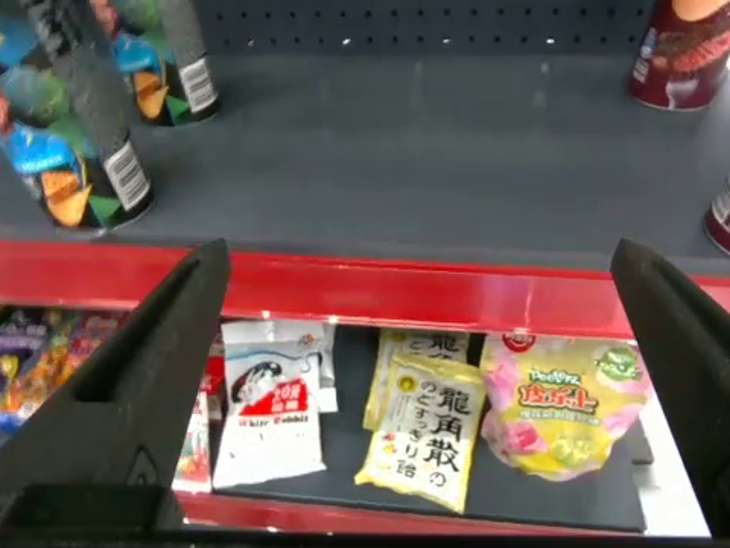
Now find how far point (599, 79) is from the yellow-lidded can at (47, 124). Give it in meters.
0.423 meters
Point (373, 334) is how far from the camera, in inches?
29.4 inches
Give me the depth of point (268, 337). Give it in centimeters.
71.4 centimeters
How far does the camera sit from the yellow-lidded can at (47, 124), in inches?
10.0 inches
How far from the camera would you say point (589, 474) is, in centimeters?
60.7 centimeters
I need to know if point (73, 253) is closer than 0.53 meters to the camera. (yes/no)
yes
